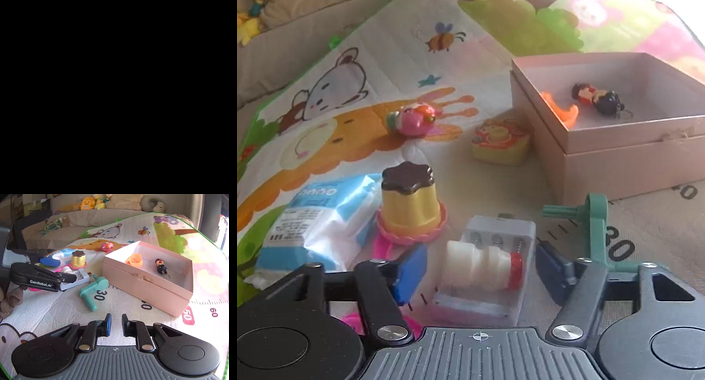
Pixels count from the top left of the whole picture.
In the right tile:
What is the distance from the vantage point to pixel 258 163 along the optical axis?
0.417m

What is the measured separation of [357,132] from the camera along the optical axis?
14.99 inches

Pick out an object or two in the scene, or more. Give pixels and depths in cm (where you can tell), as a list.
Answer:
- ribbed white bottle [479, 266]: 15.6 cm
- yellow pudding-shaped toy [409, 203]: 19.6 cm
- crinkled tissue pack [320, 223]: 18.2 cm
- clear plastic battery case [498, 238]

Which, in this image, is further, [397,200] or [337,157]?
[337,157]

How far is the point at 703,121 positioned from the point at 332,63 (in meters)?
0.743

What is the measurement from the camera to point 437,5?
21.60 inches

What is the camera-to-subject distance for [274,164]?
357 millimetres

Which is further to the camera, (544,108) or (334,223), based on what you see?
(544,108)

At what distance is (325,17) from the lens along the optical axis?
93.2 cm

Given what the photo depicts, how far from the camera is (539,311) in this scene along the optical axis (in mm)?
163

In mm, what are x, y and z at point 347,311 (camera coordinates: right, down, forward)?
(-76, 75, 161)

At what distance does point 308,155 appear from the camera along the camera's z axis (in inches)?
13.75

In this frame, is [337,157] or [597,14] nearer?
[337,157]

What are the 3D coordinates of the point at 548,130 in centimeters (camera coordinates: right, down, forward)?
(5.9, -4.5, 22.0)

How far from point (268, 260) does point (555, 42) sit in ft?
1.734

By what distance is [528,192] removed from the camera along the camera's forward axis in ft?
0.803

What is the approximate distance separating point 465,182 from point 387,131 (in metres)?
0.155

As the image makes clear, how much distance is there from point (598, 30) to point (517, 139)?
1.173ft
